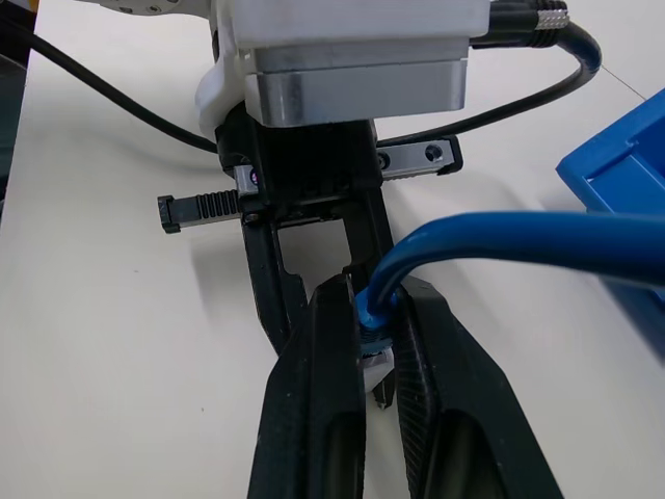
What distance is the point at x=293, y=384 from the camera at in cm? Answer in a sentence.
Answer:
Its depth is about 6 centimeters.
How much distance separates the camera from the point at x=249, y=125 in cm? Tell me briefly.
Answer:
Maybe 12 centimeters.
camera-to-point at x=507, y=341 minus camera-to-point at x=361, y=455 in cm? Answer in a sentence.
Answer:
That's about 11 centimeters.
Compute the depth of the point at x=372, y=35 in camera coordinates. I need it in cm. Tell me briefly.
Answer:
Looks like 7 centimeters.
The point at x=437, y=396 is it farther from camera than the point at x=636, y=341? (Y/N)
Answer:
N
